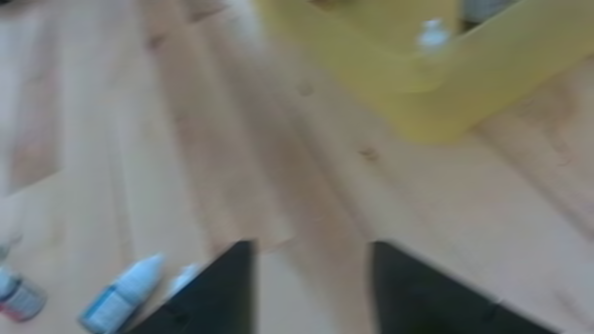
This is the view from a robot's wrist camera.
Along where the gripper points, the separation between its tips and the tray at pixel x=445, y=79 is 13.3 cm.
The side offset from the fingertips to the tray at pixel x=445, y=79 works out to 7.1 cm right.
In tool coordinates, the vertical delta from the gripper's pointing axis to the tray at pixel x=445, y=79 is 1.7 cm up.
